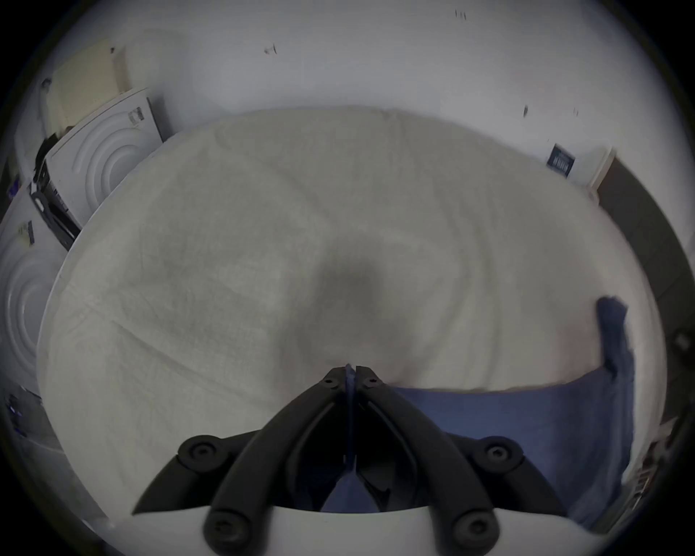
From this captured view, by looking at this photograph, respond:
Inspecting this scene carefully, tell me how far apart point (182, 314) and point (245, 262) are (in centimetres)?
8.0

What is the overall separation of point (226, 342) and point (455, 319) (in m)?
0.19

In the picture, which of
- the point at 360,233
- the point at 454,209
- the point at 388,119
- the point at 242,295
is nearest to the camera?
the point at 242,295

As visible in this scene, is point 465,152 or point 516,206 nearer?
point 516,206

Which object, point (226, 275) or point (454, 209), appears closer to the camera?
point (226, 275)

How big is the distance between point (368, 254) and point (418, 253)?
0.05m

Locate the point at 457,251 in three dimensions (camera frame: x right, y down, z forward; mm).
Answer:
(117, -29, 199)

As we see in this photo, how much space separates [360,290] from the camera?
17.0cm

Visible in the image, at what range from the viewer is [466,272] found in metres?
0.18

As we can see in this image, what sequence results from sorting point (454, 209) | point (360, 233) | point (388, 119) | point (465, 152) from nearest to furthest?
point (360, 233) → point (454, 209) → point (465, 152) → point (388, 119)

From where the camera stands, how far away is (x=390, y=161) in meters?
0.29

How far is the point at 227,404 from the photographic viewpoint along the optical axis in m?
0.12

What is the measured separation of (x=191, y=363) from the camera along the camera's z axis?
5.10 inches

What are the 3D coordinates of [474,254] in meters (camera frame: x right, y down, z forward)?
(0.139, -0.026, 0.199)

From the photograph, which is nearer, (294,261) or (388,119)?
(294,261)

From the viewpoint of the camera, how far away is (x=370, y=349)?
0.15 metres

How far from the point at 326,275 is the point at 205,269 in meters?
0.12

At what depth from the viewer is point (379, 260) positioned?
0.612ft

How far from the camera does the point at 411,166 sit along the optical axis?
290mm

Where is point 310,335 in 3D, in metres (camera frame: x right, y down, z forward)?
(-0.028, 0.042, 0.150)

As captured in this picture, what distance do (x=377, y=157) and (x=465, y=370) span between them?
1.050ft

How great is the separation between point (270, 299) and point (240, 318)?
0.099 ft

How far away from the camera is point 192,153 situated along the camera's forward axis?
1.139ft
